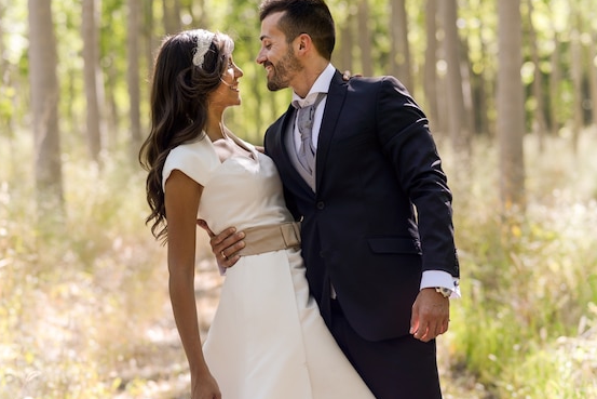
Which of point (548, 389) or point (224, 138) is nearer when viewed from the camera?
point (224, 138)

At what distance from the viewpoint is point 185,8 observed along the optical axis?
22997 millimetres

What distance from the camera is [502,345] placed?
591 cm

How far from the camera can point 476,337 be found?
244 inches

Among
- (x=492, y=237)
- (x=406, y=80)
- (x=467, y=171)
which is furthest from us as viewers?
(x=406, y=80)

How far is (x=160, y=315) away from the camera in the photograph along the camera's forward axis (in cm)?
807

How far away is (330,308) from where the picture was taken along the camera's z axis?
3.06m

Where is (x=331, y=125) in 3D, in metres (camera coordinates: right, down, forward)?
(0.12, -0.27, 2.99)

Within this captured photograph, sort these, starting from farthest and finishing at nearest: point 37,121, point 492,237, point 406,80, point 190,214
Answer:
point 406,80 > point 37,121 > point 492,237 > point 190,214

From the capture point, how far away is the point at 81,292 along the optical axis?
22.2 ft

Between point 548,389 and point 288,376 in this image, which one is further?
point 548,389

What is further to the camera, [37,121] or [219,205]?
[37,121]

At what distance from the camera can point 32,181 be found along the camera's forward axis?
9.92 metres

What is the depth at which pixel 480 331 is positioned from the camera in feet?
20.3

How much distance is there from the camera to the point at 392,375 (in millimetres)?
2944

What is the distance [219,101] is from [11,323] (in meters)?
2.97

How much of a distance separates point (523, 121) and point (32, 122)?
5.46 m

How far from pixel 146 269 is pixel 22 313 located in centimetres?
236

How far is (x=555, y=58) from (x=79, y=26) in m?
14.9

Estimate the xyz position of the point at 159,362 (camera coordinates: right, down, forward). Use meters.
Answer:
(-1.15, 1.35, 6.75)

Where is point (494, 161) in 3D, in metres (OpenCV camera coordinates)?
(3.57, -0.69, 14.91)

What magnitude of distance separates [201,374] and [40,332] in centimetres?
323

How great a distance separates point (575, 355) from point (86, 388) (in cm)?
295
